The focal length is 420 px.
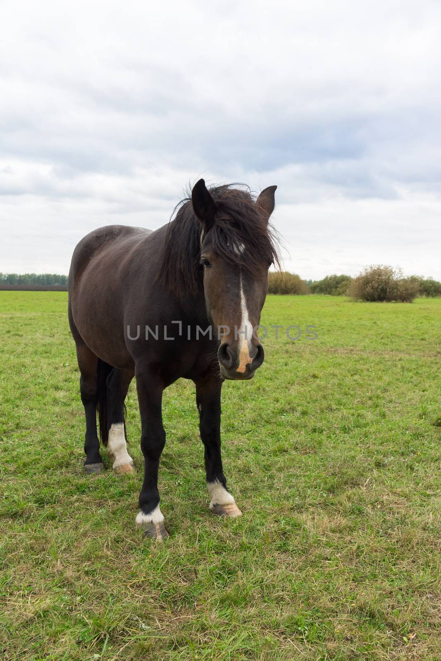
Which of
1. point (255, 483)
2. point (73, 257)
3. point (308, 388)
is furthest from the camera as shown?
point (308, 388)

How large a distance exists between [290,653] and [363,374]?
7229 mm

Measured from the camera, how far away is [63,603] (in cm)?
227

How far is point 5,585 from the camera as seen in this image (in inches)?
95.9

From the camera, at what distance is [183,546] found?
9.23 feet

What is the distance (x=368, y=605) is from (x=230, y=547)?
3.06 ft

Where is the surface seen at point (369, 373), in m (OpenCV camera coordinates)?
(3.17, 0.91, 8.81)

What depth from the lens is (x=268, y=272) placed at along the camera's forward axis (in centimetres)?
282

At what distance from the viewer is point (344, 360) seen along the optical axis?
10336 mm

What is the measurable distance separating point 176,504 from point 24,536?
115 cm

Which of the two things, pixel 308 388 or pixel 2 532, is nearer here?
pixel 2 532

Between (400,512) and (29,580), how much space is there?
2.69 m

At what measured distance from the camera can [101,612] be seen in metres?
2.21

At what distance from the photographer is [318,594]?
235 centimetres

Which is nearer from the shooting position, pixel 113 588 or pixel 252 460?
pixel 113 588

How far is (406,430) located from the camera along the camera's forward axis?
17.4 ft

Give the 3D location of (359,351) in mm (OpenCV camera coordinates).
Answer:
(3919, 601, 11719)

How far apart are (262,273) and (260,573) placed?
1853 millimetres

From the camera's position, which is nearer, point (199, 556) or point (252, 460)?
point (199, 556)

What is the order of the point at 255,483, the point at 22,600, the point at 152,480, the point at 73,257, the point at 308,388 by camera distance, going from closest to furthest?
the point at 22,600 < the point at 152,480 < the point at 255,483 < the point at 73,257 < the point at 308,388

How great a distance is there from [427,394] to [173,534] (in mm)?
5506

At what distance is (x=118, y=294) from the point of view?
11.9 ft

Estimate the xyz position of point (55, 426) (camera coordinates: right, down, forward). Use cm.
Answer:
(-216, 125, 541)
